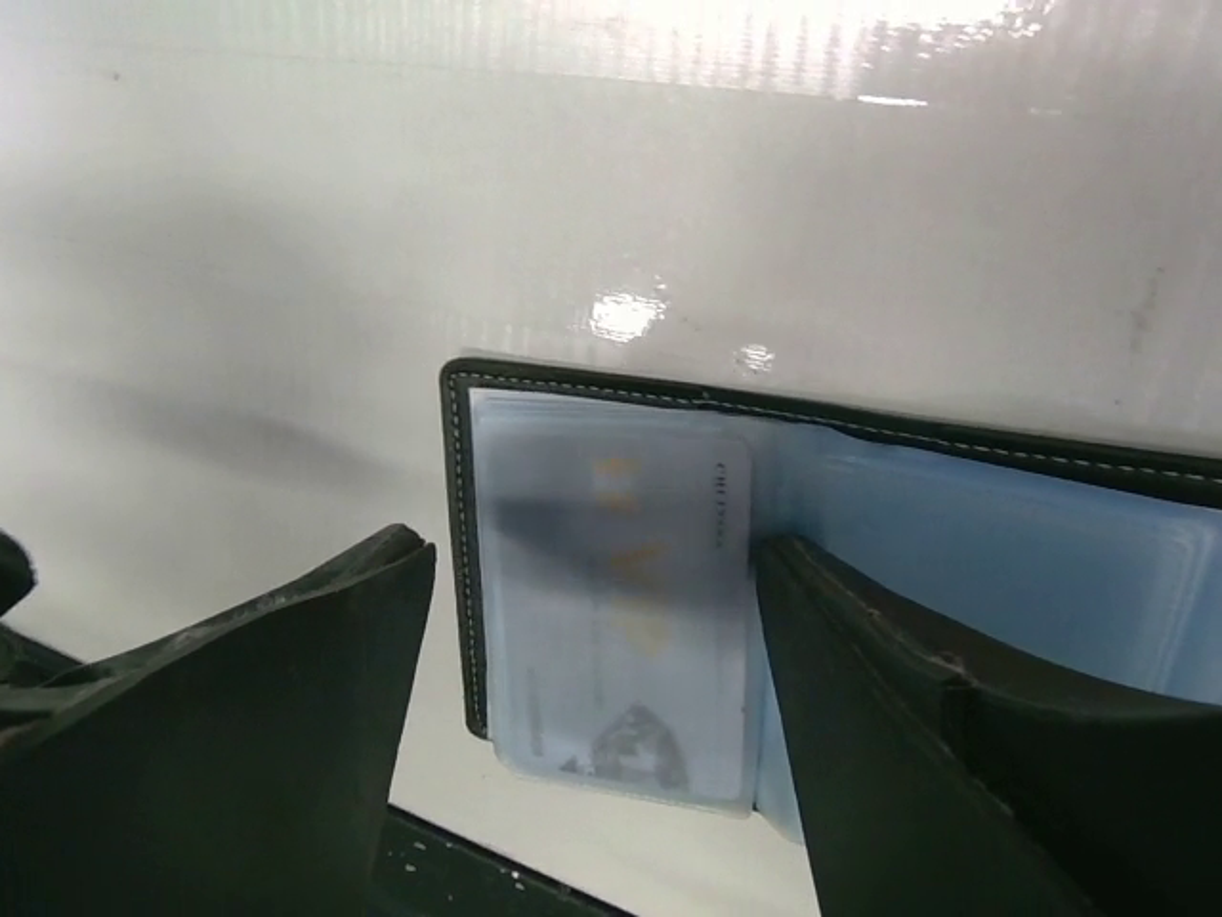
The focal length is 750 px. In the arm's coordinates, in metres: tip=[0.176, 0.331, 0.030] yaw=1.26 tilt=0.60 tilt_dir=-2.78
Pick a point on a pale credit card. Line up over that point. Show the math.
Pale credit card: pixel (621, 612)
Going straight down, the gripper lands at: (612, 525)
Offset right in the picture ≈ 0.003 m
Offset up in the picture ≈ -0.021 m
Picture right, in the arm's axes = (cos(yaw), sin(yaw)) = (cos(1.26), sin(1.26)) = (0.306, 0.952)
Picture up, in the arm's axes = (-sin(yaw), cos(yaw)) = (-0.952, 0.306)
Move = offset right · picture right + offset up · picture up = 0.003 · (0.306, 0.952) + (-0.021) · (-0.952, 0.306) = (0.021, -0.004) m
Target = tip + move = (0.176, 0.331) + (0.021, -0.004) = (0.197, 0.327) m
Distance to move = √(0.021² + (-0.004)²) = 0.021 m
Lined up before the move (within 0.02 m)? 0.021 ≥ 0.02, so no
